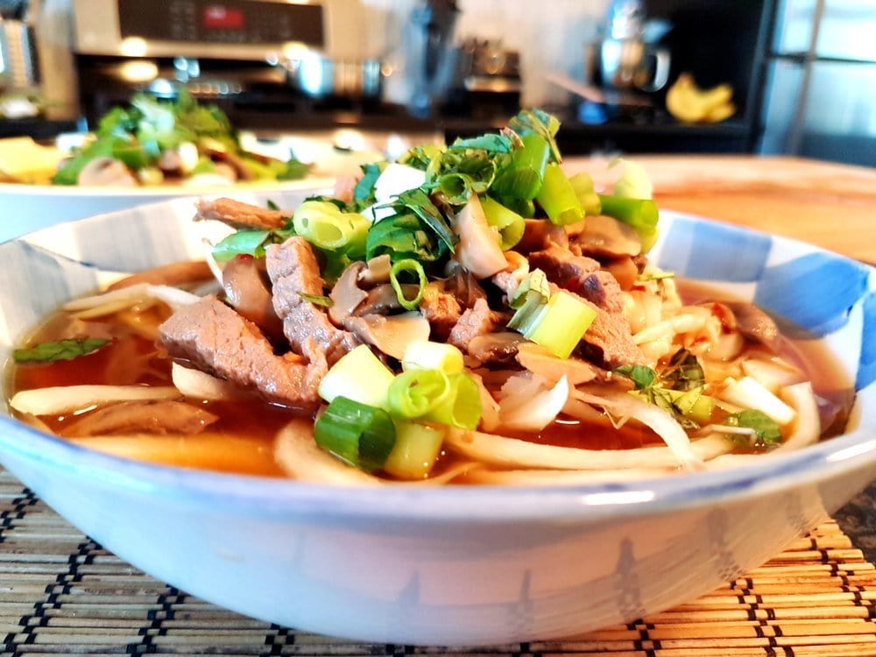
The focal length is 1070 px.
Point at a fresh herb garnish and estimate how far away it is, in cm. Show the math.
Location: (59, 349)
Opposite edges: (13, 356), (109, 341)
Span in pixels = sqrt((109 - 13)**2 + (356 - 341)**2) = 97 px
Physical span ~ 2.5 cm
Distance = focal length * physical span / span in pixels = 1070 * 2.5 / 97 = 27.6 cm
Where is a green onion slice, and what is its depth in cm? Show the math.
Location: (356, 434)
Opposite edges: (320, 416), (392, 450)
Span in pixels = sqrt((392 - 320)**2 + (450 - 416)**2) = 80 px
Physical span ~ 1.7 cm
Distance = focal length * physical span / span in pixels = 1070 * 1.7 / 80 = 22.7 cm
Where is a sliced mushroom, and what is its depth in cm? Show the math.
Location: (144, 419)
Opposite edges: (65, 429), (215, 415)
Span in pixels = sqrt((215 - 65)**2 + (429 - 415)**2) = 151 px
Physical span ~ 3.5 cm
Distance = focal length * physical span / span in pixels = 1070 * 3.5 / 151 = 24.8 cm
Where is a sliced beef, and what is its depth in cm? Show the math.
Location: (241, 353)
Opposite edges: (167, 320), (318, 397)
Span in pixels = sqrt((318 - 167)**2 + (397 - 320)**2) = 169 px
Physical span ~ 4.1 cm
Distance = focal length * physical span / span in pixels = 1070 * 4.1 / 169 = 26.0 cm
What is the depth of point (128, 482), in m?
0.173
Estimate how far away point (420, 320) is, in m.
0.253
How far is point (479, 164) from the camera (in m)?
0.266
